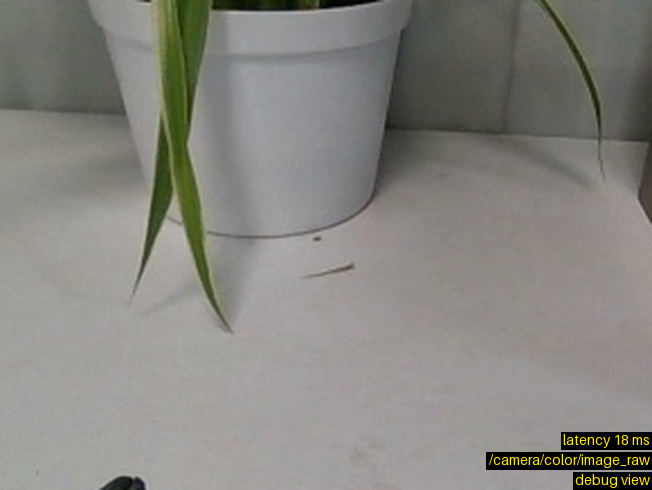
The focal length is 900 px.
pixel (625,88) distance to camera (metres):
0.642
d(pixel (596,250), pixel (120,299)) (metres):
0.269
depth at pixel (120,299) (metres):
0.469
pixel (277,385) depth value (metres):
0.403
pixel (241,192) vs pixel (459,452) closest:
pixel (459,452)
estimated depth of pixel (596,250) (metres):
0.519
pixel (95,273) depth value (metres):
0.492
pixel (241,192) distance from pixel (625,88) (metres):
0.306
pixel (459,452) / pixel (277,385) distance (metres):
0.090
